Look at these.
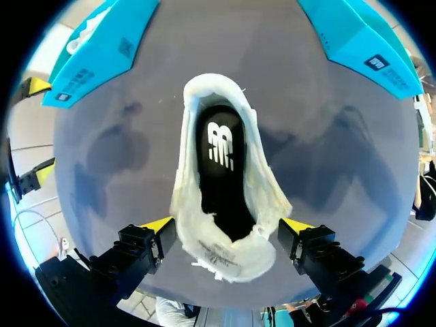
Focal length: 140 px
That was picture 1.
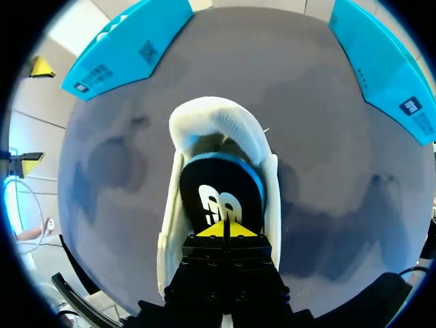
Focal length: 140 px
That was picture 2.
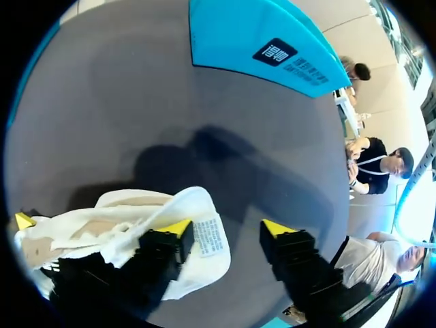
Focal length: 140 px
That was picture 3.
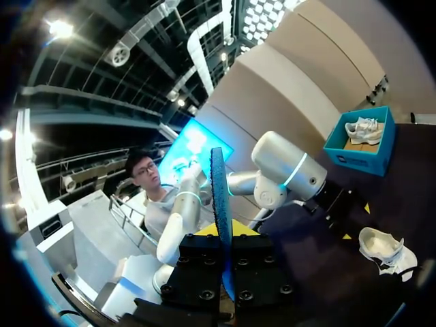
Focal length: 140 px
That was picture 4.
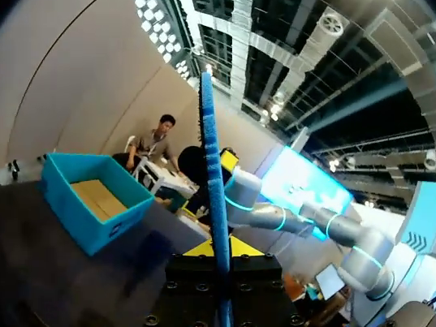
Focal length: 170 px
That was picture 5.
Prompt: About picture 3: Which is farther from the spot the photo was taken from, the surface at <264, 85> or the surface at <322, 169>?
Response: That would be the surface at <322, 169>.

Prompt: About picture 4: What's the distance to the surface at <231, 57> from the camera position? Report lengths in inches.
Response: Roughly 211.1 inches from the viewpoint.

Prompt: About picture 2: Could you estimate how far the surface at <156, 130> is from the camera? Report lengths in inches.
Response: It's about 7.6 inches away.

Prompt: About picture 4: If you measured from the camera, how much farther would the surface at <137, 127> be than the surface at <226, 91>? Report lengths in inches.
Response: Roughly 135.7 inches.

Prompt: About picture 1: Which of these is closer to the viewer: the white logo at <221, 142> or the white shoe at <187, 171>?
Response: Going with the white shoe.

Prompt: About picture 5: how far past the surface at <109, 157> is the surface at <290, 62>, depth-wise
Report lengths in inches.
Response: That's about 113.4 inches.

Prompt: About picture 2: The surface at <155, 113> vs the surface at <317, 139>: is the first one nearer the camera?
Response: no

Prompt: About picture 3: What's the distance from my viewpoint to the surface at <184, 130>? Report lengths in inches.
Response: I'd estimate 6.4 inches.

